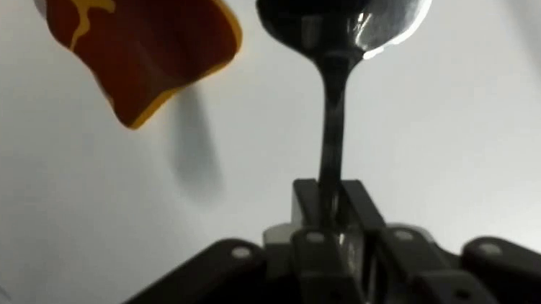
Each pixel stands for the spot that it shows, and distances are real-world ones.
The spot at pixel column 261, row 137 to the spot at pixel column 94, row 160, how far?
7.6 cm.

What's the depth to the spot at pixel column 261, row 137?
23.2 cm.

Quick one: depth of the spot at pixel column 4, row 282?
25.3 cm.

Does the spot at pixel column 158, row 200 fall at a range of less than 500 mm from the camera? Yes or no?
Yes.

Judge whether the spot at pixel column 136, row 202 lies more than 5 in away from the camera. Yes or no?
Yes.

